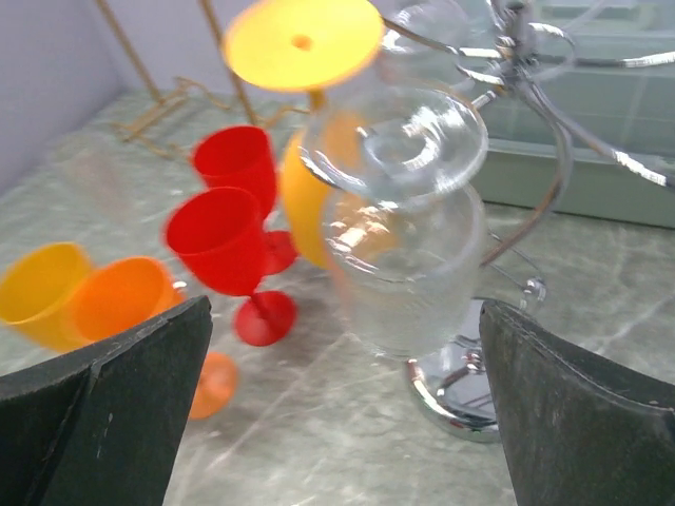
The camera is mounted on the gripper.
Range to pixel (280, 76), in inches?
Close to 8.1 inches.

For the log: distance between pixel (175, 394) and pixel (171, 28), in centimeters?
Somewhere around 88.2 centimeters.

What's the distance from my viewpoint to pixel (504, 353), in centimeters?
Roughly 12.0 centimeters.

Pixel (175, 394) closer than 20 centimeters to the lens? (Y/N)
Y.

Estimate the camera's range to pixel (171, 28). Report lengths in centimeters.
Roughly 84.0 centimeters from the viewpoint.

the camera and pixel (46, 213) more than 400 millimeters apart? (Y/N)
Y.

